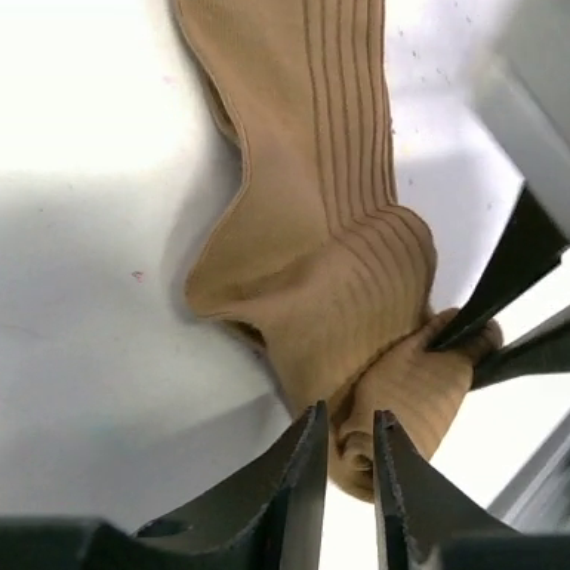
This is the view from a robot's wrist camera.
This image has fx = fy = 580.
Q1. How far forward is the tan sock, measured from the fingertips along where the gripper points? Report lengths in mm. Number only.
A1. 45

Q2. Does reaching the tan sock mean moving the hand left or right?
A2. left

